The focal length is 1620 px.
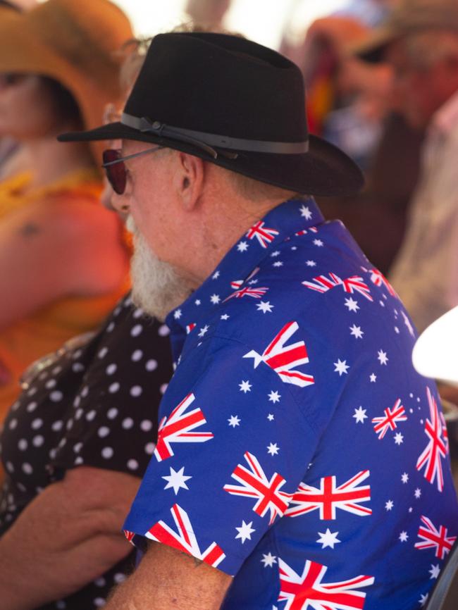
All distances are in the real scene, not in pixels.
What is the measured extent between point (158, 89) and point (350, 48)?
4.96m

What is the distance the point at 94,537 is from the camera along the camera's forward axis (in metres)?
2.94

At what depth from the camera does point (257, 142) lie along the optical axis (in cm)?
239

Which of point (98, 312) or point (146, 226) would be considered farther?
point (98, 312)

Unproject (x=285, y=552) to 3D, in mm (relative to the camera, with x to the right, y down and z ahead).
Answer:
(75, 326, 2135)

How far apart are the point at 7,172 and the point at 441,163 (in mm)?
1586

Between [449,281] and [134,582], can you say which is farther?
[449,281]

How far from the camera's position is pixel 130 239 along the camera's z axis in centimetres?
431

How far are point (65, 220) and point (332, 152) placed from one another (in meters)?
1.56

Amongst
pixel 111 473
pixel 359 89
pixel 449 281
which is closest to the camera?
pixel 111 473

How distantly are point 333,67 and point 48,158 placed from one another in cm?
512

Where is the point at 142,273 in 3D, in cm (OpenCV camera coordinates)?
(-14, -5, 272)

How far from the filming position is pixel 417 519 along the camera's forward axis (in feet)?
7.48

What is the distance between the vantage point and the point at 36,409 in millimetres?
3271

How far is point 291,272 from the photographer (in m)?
2.24

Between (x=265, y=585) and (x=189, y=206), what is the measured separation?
0.61m

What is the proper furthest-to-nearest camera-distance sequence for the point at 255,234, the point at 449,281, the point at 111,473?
the point at 449,281 → the point at 111,473 → the point at 255,234

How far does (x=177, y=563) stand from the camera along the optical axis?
1.94 m

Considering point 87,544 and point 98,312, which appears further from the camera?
point 98,312

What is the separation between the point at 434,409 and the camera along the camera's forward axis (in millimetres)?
2432

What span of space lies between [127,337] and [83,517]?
0.39 meters

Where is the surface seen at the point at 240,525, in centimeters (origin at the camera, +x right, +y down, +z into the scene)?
(1, 26, 191)

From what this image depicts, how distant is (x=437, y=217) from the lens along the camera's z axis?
5770 mm
